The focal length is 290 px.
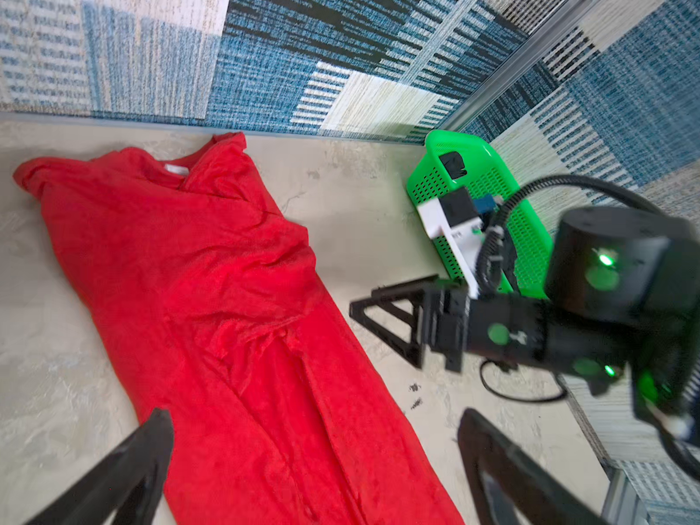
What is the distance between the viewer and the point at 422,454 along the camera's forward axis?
373 millimetres

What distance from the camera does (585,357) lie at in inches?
9.67

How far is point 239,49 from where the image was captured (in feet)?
1.109

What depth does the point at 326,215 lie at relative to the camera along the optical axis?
0.439 m

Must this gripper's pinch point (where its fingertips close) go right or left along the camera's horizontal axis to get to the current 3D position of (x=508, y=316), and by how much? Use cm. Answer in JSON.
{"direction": "right", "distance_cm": 14.2}

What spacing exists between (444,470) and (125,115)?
56.9 cm

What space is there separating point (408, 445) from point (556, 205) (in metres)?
0.510

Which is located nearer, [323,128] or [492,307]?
[492,307]

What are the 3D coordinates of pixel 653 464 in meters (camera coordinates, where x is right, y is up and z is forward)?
(0.526, -0.330, 0.591)

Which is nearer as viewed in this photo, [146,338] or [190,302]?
[146,338]

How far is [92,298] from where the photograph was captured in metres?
0.234

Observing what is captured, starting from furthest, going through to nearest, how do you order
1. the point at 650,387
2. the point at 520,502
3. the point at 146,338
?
the point at 146,338
the point at 650,387
the point at 520,502

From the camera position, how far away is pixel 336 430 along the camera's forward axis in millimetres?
317

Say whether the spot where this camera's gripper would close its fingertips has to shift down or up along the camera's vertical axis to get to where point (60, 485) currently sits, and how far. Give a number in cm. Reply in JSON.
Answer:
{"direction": "down", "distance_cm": 9.9}

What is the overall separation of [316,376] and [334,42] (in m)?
0.404

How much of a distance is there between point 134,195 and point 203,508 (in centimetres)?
27.6

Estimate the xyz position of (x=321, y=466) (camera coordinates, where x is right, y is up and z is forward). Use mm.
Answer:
(-30, -191, 298)

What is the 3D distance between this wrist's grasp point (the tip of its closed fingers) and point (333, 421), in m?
0.254

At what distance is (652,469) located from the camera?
59.4 cm

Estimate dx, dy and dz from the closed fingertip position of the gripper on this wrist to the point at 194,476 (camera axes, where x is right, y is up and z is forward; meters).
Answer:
(-0.117, -0.116, 0.137)

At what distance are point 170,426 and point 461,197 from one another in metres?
0.263

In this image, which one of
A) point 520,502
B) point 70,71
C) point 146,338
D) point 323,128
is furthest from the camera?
point 323,128

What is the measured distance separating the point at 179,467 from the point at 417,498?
26.1cm

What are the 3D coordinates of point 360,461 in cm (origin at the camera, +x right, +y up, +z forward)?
(0.9, -20.0, 32.4)

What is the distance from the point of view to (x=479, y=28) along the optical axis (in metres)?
0.493

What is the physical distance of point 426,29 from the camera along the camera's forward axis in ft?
1.464

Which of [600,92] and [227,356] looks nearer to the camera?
[227,356]
